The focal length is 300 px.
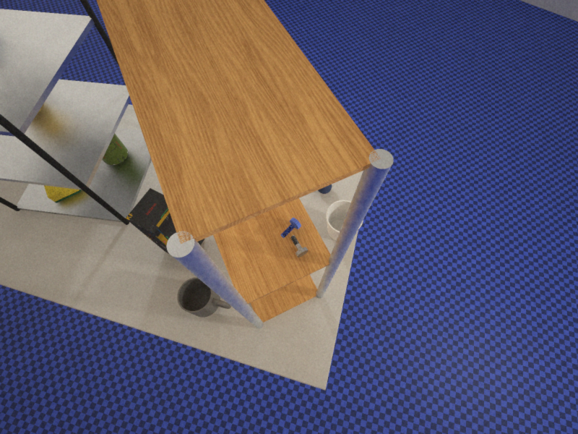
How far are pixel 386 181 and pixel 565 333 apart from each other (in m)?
1.01

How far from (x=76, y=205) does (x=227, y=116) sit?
2.463ft

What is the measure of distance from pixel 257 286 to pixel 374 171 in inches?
11.01

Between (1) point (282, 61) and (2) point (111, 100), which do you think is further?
(2) point (111, 100)

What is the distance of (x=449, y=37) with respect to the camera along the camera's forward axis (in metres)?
2.11

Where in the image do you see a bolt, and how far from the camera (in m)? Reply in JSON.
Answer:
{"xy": [299, 247], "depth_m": 0.451}

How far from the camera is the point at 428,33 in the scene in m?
2.13

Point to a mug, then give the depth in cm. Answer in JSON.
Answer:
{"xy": [199, 297], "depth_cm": 69.2}

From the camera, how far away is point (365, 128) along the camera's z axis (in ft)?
5.82

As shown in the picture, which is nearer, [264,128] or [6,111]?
[264,128]

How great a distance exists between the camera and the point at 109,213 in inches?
30.62

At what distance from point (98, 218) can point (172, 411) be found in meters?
0.86

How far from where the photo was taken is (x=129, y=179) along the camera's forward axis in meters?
0.82

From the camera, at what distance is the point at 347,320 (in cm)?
132.2

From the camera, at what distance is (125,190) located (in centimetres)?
80.6

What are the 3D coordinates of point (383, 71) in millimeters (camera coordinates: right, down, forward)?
(619, -955, 1973)

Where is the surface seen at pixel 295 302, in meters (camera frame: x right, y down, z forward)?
(0.016, 0.195, 0.684)

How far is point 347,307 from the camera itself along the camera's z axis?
1.34 m

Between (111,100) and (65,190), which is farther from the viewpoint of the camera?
(65,190)
